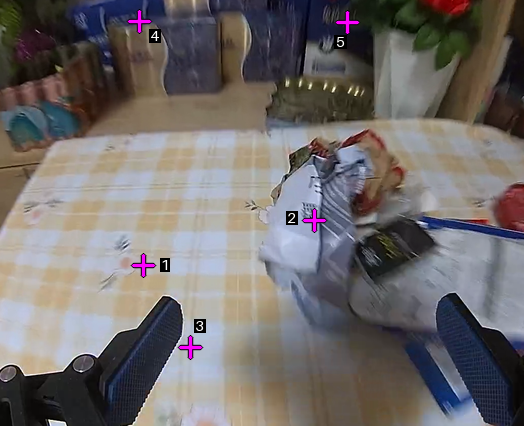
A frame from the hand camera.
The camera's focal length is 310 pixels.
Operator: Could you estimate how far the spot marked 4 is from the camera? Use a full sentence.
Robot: The distance between the camera and the spot marked 4 comes out to 543 millimeters.
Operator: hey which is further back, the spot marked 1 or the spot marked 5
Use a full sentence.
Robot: When the spot marked 1 and the spot marked 5 are compared by camera distance, the farther is the spot marked 5.
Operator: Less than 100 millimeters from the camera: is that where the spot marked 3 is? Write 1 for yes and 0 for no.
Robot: 0
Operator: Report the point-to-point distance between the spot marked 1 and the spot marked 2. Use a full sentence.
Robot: The vector from the spot marked 1 to the spot marked 2 has a length of 179 millimeters.
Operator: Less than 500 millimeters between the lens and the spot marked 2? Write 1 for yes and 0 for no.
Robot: 1
